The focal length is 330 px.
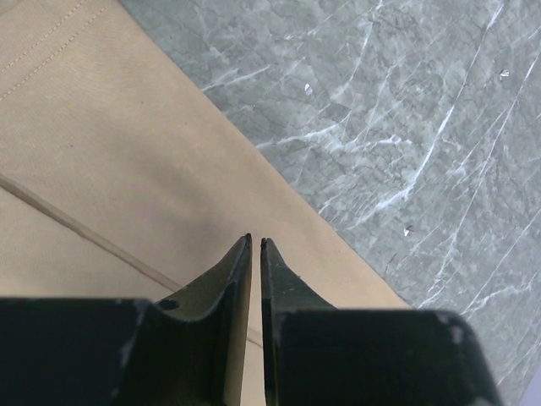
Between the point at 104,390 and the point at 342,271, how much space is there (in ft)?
0.891

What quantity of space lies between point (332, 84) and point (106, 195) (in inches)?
6.53

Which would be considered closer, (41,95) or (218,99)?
(41,95)

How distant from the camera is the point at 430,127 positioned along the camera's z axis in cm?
30.2

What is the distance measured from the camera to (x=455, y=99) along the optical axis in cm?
31.1

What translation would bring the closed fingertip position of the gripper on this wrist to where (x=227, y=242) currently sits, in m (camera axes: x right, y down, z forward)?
(-0.022, 0.007, 0.072)

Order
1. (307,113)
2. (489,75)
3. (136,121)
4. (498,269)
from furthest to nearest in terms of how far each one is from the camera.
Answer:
(498,269) > (489,75) > (307,113) > (136,121)

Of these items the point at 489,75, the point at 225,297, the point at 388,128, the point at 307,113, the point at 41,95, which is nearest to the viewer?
the point at 225,297

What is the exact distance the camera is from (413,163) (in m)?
0.301

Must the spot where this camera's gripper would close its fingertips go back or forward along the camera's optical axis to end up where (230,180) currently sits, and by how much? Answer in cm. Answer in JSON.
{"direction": "forward", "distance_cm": 6.2}

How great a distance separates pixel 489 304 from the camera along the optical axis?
45.9cm

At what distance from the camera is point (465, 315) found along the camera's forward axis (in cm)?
43.0

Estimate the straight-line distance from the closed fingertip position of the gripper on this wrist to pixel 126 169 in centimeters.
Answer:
8.6

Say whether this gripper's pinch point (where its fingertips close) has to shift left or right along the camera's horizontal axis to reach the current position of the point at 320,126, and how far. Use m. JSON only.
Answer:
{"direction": "right", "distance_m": 0.043}

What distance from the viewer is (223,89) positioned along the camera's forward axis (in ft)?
0.642

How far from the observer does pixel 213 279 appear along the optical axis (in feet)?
0.313

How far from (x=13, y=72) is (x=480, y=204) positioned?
1.424 feet

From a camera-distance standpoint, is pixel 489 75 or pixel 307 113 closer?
pixel 307 113

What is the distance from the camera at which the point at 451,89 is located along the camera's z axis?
1.001 feet

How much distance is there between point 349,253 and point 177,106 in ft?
0.604

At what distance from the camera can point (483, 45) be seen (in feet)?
1.029

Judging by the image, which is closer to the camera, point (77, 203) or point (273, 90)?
point (77, 203)

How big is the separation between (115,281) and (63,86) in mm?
106

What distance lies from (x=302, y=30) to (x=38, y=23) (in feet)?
0.474

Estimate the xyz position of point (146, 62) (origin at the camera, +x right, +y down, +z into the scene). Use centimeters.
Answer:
(-6.4, -7.4, 17.1)

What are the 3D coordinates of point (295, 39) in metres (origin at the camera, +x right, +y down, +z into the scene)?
(0.017, -0.107, 0.212)

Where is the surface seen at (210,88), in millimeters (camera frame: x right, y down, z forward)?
(-34, -68, 192)
